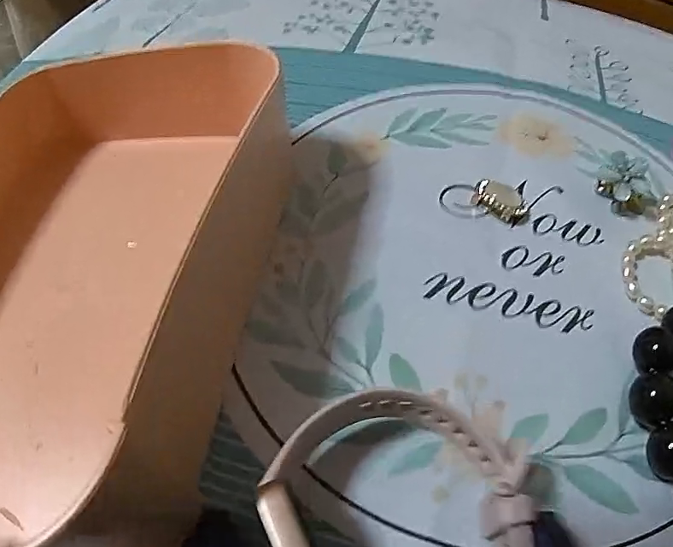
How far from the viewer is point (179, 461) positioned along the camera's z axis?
110mm

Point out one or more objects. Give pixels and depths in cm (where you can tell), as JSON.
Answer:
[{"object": "small ring", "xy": [500, 202]}, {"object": "empty pink box", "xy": [35, 356], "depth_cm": 15.2}, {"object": "flower brooch", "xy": [624, 185], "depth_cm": 18.6}, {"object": "pink band watch", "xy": [402, 536]}]

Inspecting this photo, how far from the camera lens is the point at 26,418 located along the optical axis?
0.455 ft

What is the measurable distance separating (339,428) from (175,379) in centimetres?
4.5

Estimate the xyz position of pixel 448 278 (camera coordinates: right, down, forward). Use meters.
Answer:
(0.034, 0.001, 0.160)

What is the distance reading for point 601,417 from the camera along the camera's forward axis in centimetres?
12.8

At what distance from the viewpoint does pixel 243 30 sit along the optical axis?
283 millimetres

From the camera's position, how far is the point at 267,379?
5.60 inches

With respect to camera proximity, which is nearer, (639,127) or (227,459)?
(227,459)

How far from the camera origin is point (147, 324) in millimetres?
155

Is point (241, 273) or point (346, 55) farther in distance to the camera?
point (346, 55)

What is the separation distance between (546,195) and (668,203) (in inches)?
2.08

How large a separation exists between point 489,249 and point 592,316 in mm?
39

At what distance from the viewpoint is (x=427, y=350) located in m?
0.144

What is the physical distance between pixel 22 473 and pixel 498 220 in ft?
0.565

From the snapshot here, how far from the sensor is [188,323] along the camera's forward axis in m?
0.113

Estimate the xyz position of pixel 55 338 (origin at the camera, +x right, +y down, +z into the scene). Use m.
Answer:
(-0.093, 0.017, 0.156)

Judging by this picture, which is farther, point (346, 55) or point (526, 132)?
point (346, 55)
